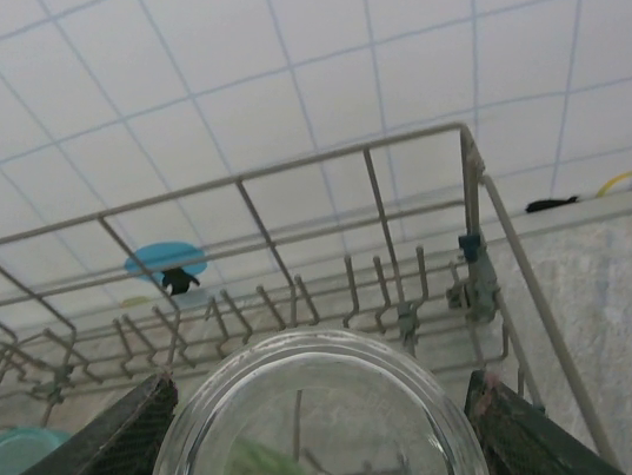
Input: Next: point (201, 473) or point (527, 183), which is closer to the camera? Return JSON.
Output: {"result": "point (201, 473)"}
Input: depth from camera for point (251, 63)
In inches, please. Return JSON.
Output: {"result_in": 13.2}
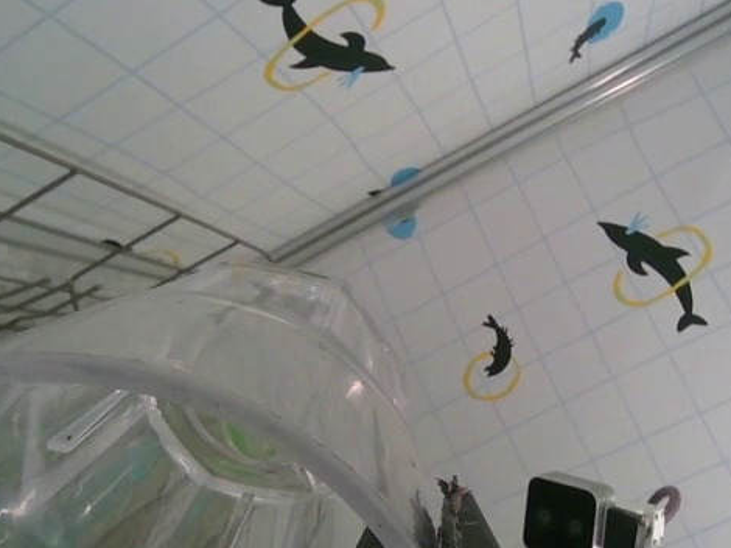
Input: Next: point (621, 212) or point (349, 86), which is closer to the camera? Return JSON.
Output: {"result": "point (349, 86)"}
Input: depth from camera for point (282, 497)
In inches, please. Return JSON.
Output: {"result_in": 6.4}
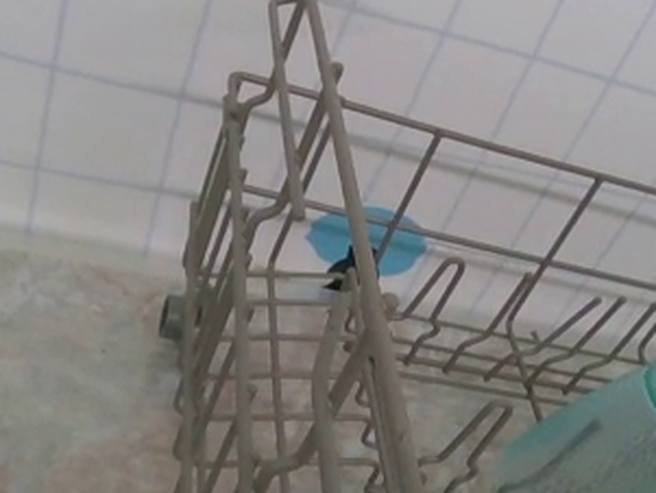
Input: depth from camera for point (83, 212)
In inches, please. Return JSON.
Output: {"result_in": 22.8}
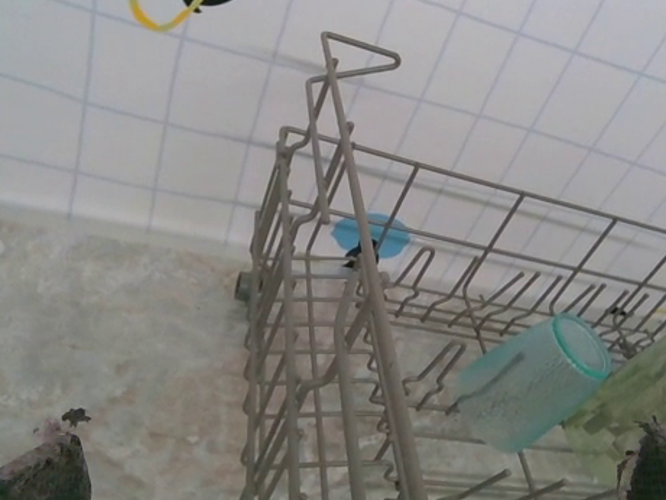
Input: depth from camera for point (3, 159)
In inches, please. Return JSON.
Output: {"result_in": 20.6}
